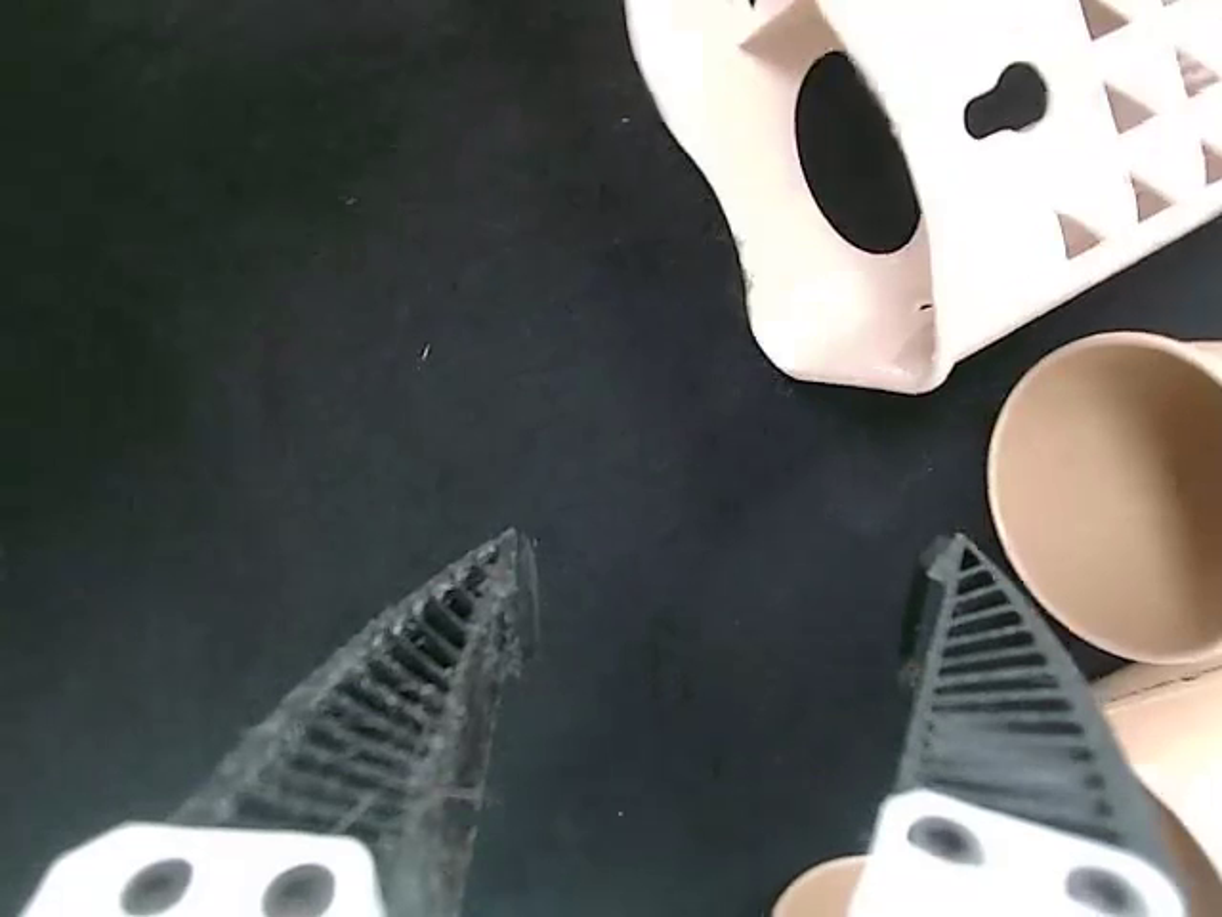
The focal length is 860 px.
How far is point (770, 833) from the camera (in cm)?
23.5
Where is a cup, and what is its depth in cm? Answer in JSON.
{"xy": [1104, 449], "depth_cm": 22.7}
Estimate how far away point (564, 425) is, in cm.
20.4
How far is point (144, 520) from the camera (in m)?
0.187
